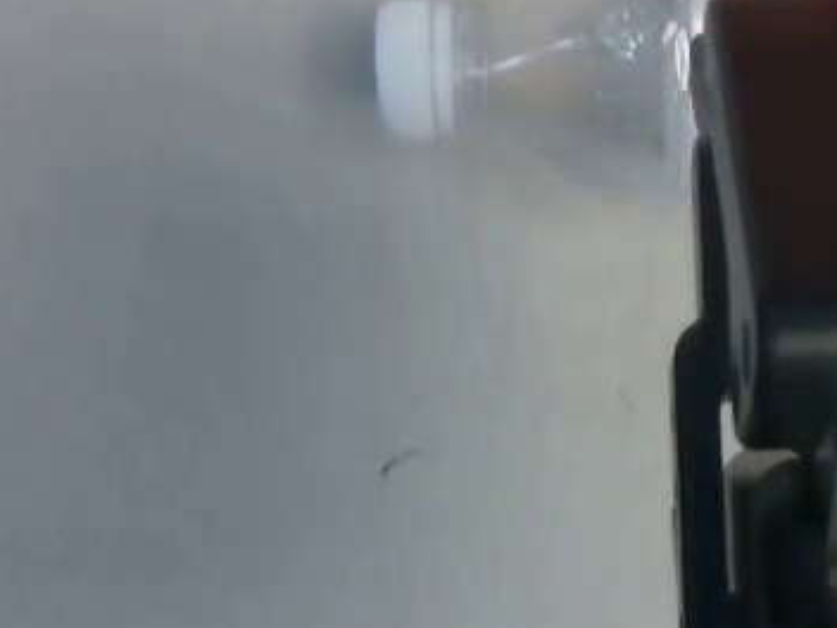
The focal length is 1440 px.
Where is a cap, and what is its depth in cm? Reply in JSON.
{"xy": [412, 32], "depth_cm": 33.9}
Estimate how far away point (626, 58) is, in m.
0.329
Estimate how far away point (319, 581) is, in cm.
50.8
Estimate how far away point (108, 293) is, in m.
0.426
